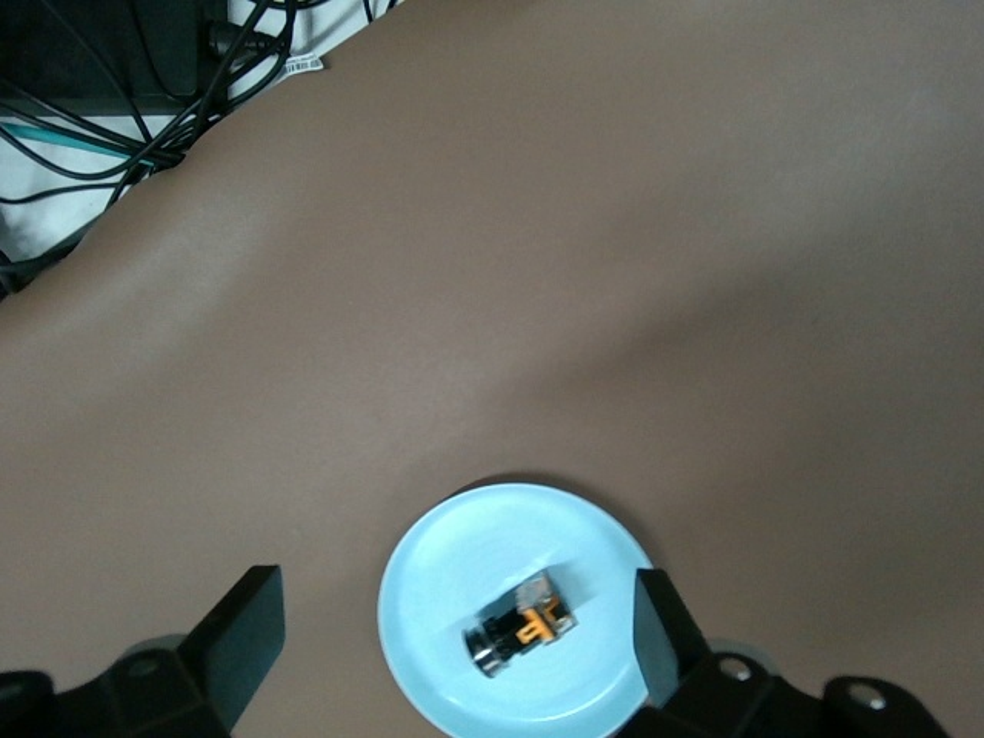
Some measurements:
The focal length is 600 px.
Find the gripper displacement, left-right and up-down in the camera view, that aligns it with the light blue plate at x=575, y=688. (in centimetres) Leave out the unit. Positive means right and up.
[6.2, -16.4]
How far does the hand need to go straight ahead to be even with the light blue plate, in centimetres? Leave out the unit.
21.4
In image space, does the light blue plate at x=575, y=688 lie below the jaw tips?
yes
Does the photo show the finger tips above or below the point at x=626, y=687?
above
